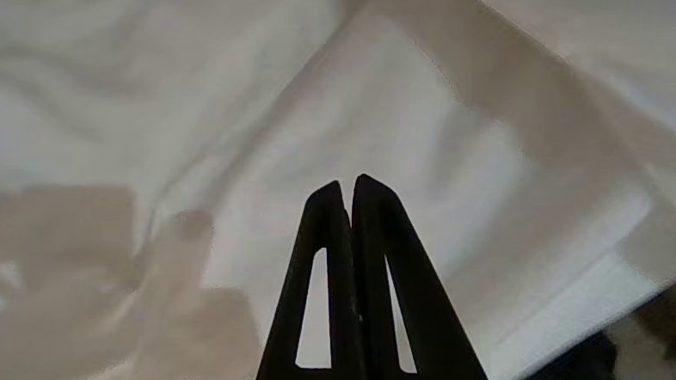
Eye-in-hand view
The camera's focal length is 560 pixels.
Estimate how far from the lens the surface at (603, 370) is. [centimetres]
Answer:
94.3 cm
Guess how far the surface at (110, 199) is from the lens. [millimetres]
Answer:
273 mm
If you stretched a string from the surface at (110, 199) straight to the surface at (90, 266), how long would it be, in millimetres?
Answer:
34 mm
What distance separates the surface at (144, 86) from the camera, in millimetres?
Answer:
292 mm
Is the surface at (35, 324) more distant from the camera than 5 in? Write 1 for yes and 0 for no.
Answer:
1
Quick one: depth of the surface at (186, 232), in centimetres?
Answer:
29.5 cm
